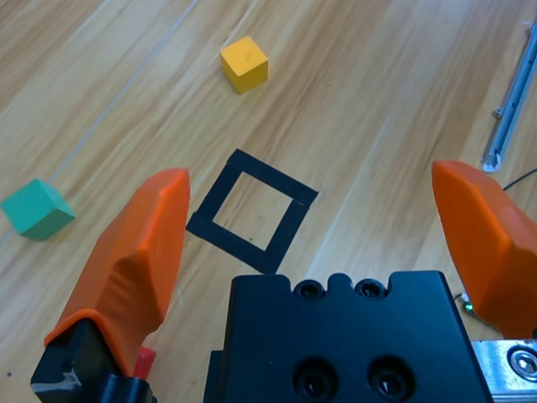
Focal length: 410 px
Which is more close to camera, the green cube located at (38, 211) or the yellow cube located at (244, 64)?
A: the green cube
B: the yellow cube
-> A
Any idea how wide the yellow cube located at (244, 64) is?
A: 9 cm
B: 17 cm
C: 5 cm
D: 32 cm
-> C
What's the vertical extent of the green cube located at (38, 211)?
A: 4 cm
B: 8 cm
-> A
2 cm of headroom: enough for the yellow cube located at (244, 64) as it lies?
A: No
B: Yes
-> A
